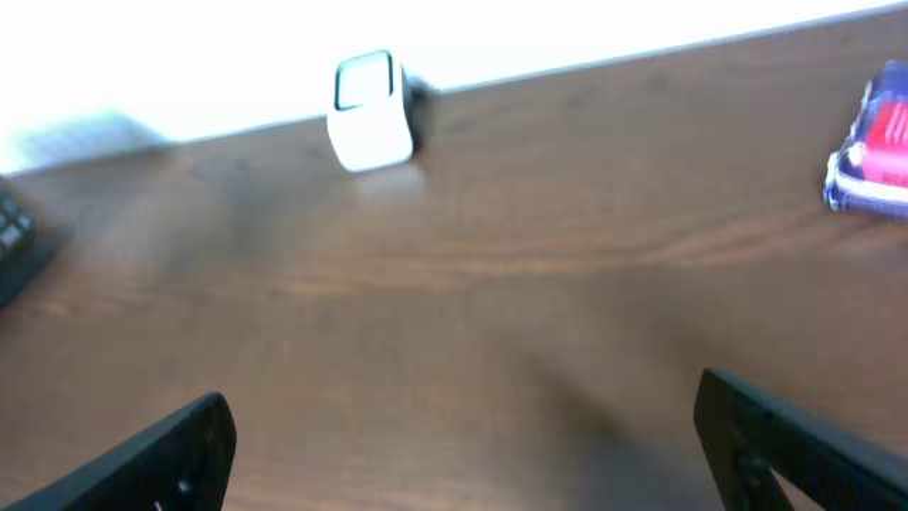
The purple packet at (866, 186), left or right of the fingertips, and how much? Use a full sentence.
Centering the tool tip on the purple packet calls for a sideways translation of 276 mm right.
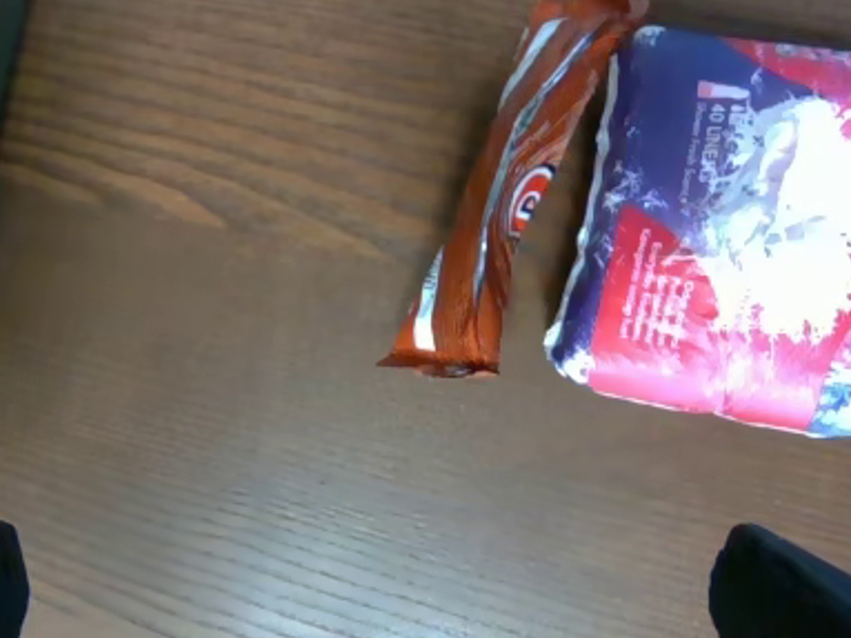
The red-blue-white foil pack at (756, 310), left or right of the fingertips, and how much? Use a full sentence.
Centering the tool tip on the red-blue-white foil pack calls for a sideways translation of 131 mm right.
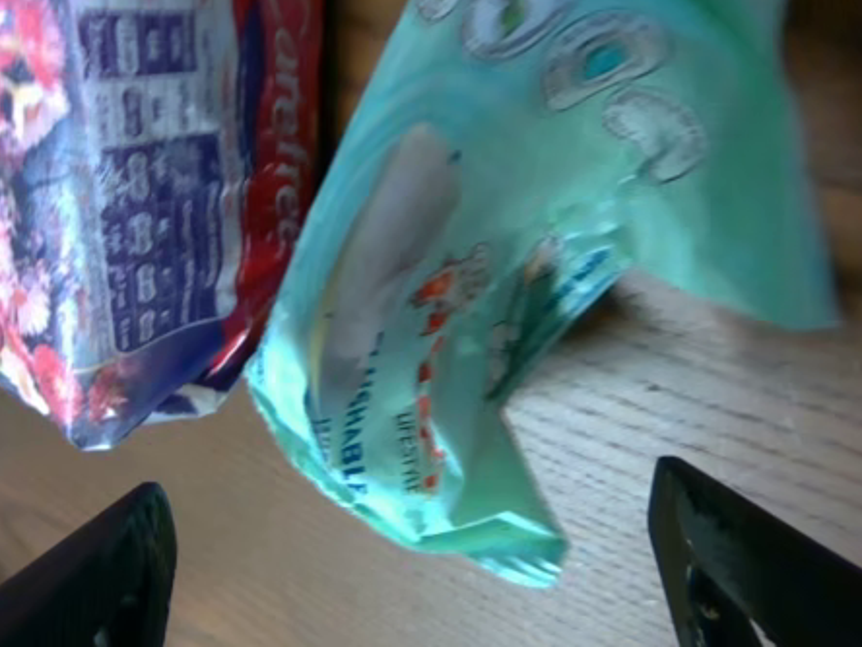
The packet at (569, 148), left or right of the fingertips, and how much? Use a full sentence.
Centering the tool tip on the packet at (569, 148) calls for a sideways translation of 22 mm right.
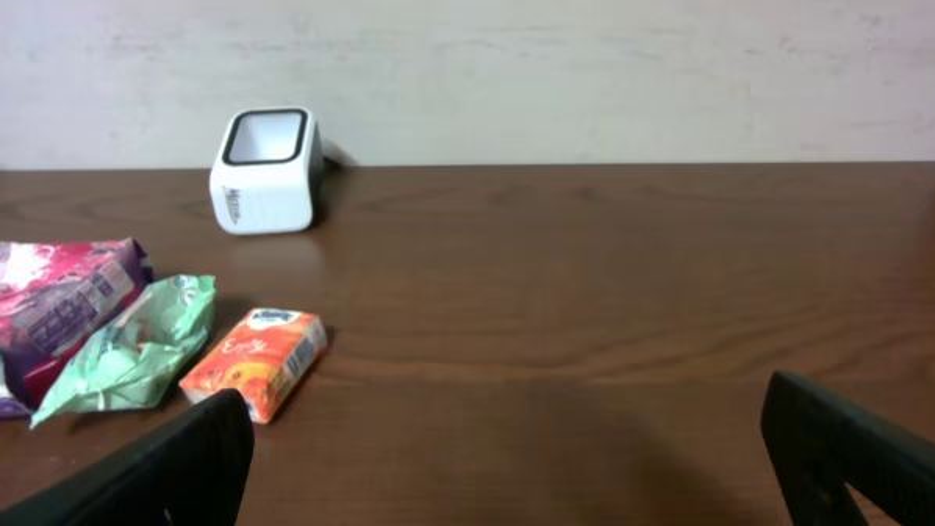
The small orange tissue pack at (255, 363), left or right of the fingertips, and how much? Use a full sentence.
Centering the tool tip on the small orange tissue pack at (255, 363) calls for a sideways translation of 141 mm left.
